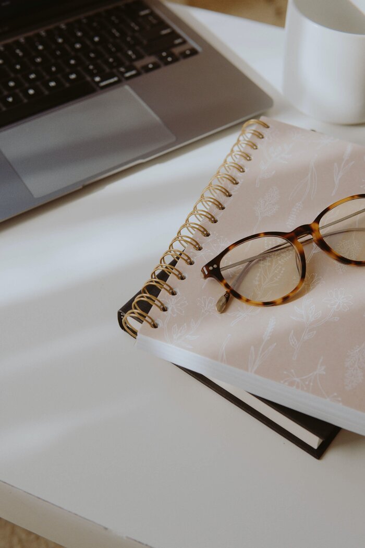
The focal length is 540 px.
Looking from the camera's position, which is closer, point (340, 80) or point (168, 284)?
point (168, 284)

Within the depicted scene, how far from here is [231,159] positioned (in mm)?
588

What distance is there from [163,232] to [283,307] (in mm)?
180

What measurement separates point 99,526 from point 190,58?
21.3 inches

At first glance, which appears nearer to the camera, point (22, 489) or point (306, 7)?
point (22, 489)

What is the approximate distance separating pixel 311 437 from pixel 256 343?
0.27ft

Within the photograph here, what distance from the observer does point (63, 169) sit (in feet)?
1.89

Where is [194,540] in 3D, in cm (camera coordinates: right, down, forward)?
(1, 19, 39)

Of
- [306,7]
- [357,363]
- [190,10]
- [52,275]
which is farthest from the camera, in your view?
[190,10]

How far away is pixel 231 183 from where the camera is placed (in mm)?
502

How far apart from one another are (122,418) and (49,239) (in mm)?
209

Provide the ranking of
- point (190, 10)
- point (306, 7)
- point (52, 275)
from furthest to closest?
point (190, 10) → point (306, 7) → point (52, 275)

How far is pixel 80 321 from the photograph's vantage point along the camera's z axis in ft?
1.63

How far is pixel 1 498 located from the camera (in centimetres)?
44

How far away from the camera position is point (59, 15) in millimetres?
705

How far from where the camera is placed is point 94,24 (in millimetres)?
698

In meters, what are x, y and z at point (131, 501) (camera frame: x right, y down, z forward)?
(-0.04, 0.17, 0.41)

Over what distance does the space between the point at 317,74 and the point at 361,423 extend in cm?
39

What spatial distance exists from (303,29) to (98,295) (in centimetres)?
35

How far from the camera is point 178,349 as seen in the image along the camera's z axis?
0.41m

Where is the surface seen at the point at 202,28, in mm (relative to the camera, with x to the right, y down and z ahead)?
(28, -346, 768)

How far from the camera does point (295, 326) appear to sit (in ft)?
1.35

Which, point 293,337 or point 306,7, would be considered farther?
point 306,7
